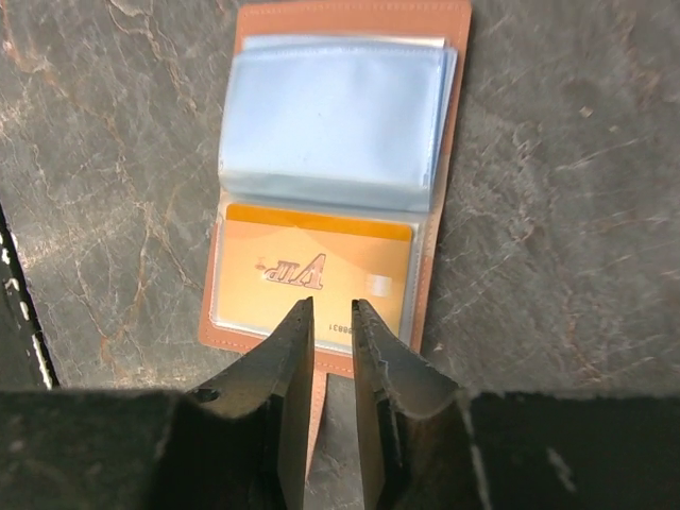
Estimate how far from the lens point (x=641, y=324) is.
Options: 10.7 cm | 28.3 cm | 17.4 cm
17.4 cm
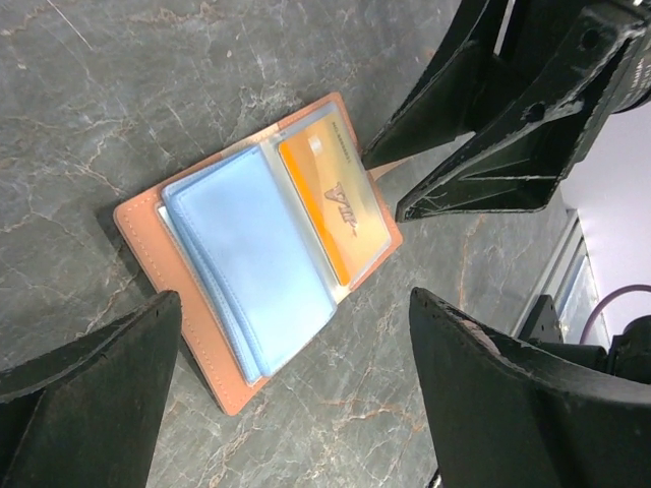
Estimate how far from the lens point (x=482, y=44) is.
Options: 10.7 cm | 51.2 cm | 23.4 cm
23.4 cm
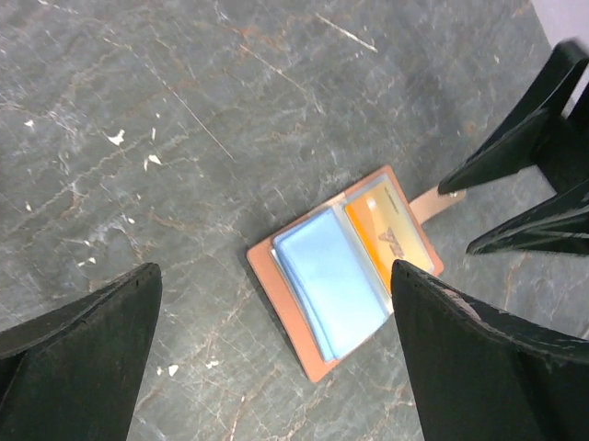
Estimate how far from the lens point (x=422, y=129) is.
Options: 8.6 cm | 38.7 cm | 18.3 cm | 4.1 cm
38.7 cm
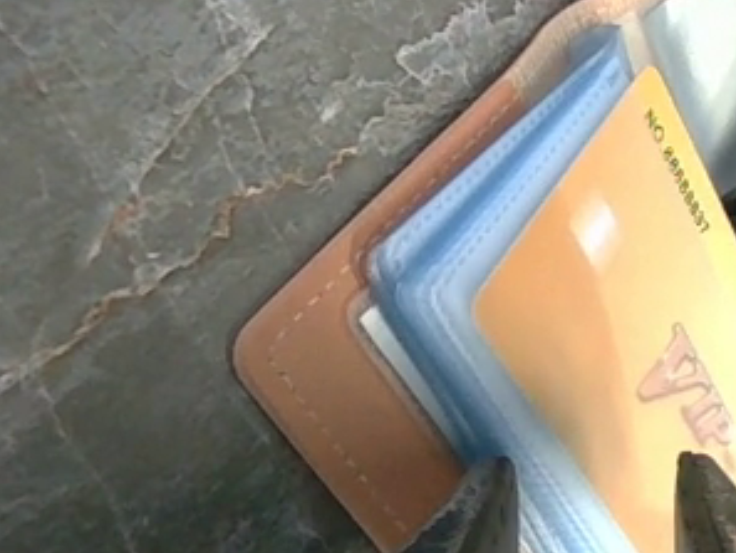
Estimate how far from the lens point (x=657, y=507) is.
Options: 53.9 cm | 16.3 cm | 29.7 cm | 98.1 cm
16.3 cm
